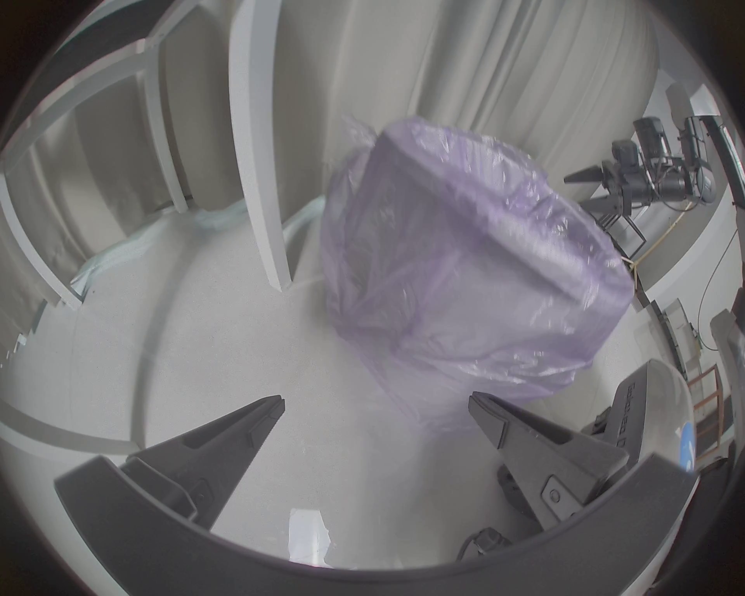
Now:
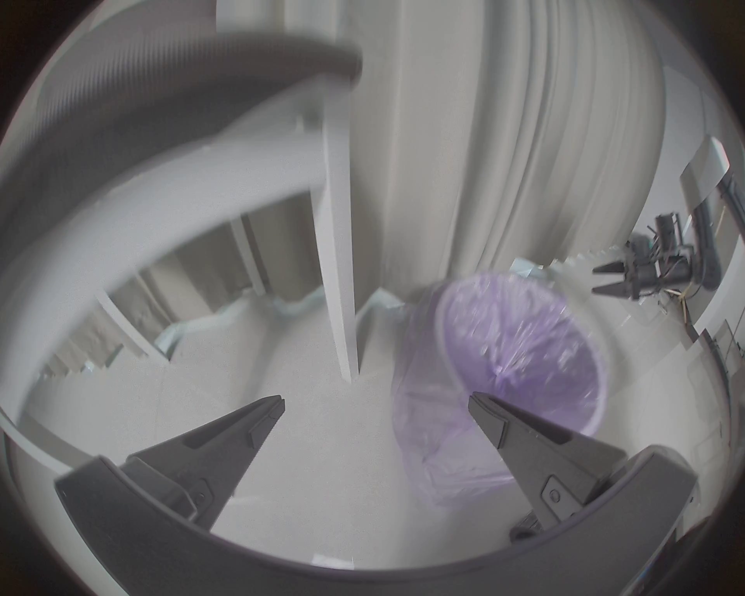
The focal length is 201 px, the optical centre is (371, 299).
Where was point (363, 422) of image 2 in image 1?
[297, 341]
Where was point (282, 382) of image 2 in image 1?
[197, 302]
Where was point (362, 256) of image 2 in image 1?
[298, 141]
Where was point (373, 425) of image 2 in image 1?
[309, 344]
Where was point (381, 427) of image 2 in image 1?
[320, 345]
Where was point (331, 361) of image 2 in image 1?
[258, 272]
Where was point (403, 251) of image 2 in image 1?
[350, 142]
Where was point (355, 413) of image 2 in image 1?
[286, 330]
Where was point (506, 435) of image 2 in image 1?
on the gripper
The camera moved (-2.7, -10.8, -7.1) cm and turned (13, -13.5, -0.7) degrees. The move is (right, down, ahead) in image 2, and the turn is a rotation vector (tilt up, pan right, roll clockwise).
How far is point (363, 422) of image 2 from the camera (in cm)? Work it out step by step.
Same point in image 1: (297, 341)
Lens distortion: too large to triangulate
Estimated depth ≈ 33.2 cm
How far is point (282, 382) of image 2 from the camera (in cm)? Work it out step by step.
Same point in image 1: (197, 302)
Lens distortion: too large to triangulate
Estimated depth ≈ 38.3 cm
